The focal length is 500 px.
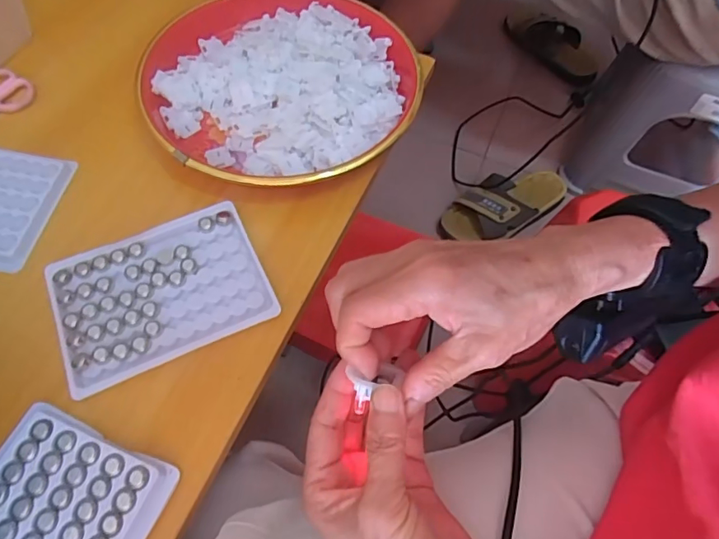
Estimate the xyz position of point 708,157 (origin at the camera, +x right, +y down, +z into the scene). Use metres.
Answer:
(0.746, -0.240, 1.078)

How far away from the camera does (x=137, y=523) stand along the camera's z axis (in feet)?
0.840

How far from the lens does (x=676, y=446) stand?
11.14 inches

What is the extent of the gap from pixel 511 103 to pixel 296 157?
2.703 feet

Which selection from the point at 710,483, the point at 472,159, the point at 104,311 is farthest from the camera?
the point at 472,159

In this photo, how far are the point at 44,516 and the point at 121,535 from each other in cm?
4.2

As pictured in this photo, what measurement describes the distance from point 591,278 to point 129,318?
266 millimetres

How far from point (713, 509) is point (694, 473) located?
18mm

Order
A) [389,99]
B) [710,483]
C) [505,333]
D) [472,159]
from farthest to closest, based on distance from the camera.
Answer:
[472,159] > [389,99] > [710,483] > [505,333]

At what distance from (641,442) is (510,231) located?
2.120 ft

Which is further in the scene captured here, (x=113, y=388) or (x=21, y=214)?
(x=21, y=214)

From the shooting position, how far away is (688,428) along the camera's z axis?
27.9 centimetres

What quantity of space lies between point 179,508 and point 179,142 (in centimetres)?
25.7

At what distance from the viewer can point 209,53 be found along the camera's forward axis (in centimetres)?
42.2

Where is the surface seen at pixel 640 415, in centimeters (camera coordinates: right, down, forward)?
(17.5, 9.1, 31.8)

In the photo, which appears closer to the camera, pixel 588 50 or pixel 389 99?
pixel 389 99

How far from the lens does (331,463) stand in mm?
258

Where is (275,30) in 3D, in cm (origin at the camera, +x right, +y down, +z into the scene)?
(-7.3, -20.9, 42.7)

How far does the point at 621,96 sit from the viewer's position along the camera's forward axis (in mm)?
862

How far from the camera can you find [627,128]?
868 mm

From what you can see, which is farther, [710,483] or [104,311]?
[104,311]

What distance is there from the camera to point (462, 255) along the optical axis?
23.3 centimetres

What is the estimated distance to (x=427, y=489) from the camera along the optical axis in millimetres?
270
